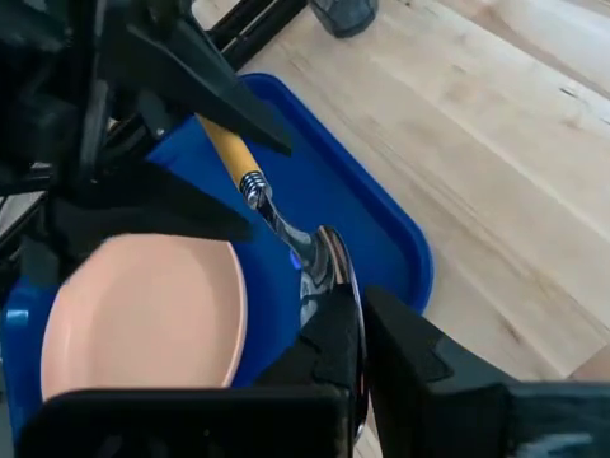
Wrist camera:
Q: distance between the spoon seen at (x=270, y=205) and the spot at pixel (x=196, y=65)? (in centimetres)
6.7cm.
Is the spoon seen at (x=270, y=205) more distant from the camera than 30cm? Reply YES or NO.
NO.
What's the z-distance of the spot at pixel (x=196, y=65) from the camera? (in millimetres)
165mm.
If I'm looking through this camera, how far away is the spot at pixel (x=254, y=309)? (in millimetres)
393mm.
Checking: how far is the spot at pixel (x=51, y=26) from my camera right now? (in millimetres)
156mm.
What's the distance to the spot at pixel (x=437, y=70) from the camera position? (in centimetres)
39.8cm.
